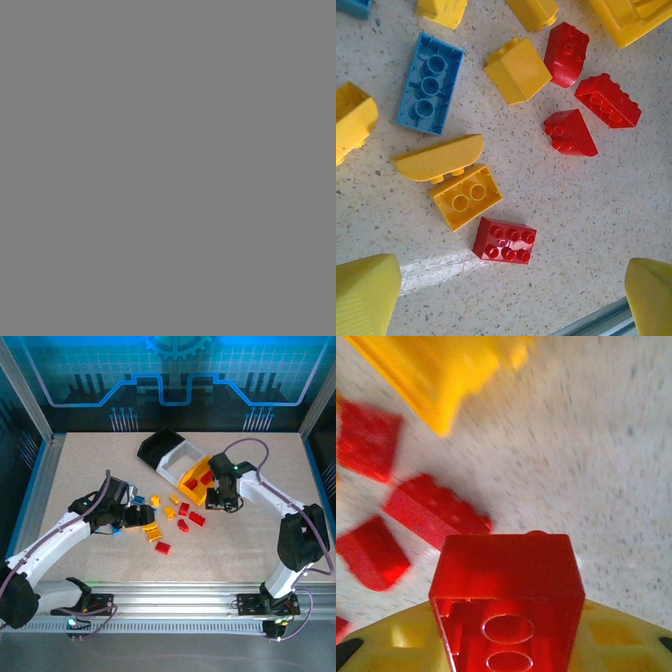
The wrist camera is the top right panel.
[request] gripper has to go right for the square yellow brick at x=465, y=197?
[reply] no
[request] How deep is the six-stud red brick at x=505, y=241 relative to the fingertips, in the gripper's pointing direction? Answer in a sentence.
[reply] Counting only the direction the gripper points, the six-stud red brick at x=505, y=241 is ahead of the jaw tips by 11.2 centimeters.
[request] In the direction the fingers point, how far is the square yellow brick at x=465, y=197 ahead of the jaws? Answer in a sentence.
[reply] The approach depth from the fingertips to the square yellow brick at x=465, y=197 is about 10.8 centimeters.
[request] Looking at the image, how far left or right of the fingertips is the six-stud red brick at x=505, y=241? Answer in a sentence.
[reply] The side-to-side move that centers the gripper on the six-stud red brick at x=505, y=241 is 0.5 centimeters left.
